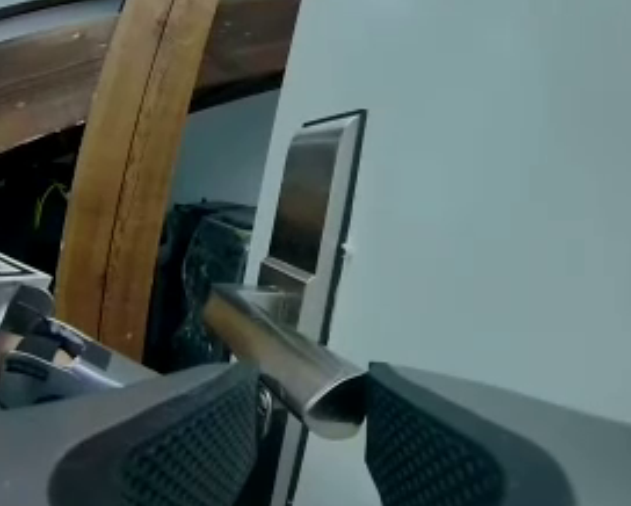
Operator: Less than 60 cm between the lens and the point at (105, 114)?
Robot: yes
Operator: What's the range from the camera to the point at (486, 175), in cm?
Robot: 13.1 cm
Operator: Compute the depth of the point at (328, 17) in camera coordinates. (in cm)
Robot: 24.2 cm
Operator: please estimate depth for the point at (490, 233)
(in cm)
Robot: 12.8 cm
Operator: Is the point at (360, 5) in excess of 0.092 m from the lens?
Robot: yes
